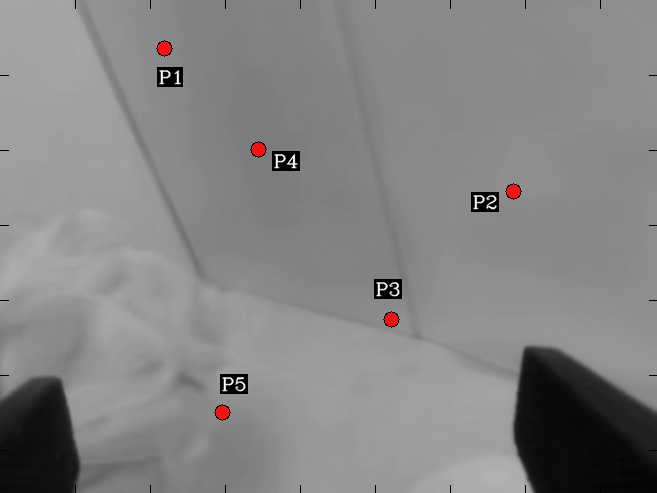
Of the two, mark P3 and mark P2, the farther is mark P3.
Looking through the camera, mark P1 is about 72.5cm away.
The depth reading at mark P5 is 73.8cm.
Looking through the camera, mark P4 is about 71.9cm away.
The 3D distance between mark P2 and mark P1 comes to 43.8cm.
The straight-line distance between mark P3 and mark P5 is 22.7cm.
